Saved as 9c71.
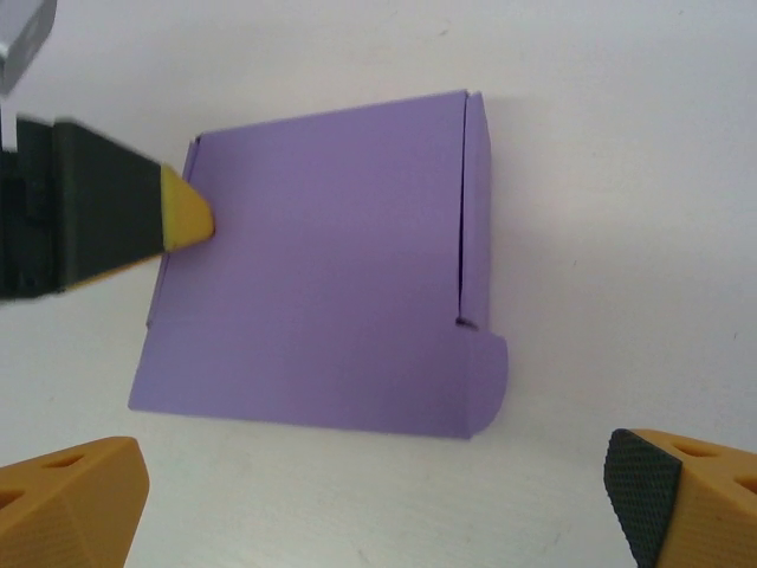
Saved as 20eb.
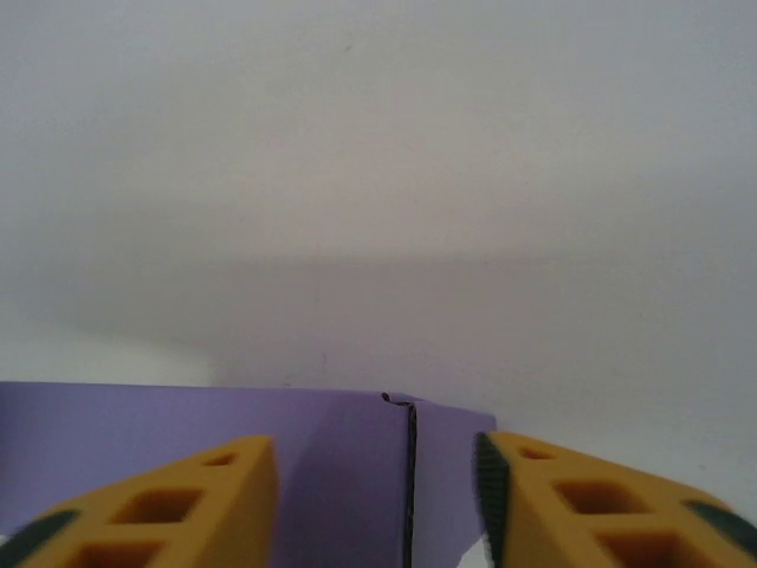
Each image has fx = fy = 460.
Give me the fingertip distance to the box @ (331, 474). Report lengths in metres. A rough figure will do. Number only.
0.01
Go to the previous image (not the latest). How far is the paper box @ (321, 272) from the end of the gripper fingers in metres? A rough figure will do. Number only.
0.10
